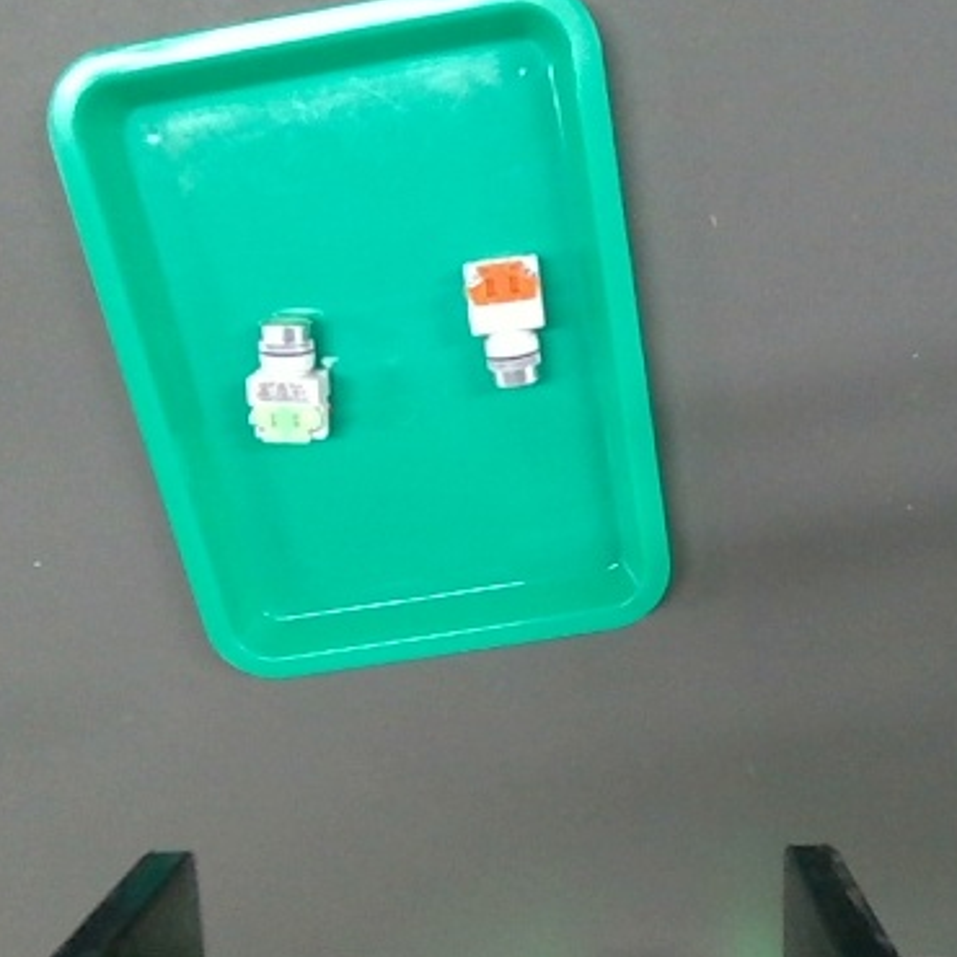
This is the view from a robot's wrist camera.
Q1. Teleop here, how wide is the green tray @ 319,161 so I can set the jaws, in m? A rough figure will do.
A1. Around 0.26m across.

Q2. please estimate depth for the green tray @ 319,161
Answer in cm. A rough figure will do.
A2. 50cm from the camera.

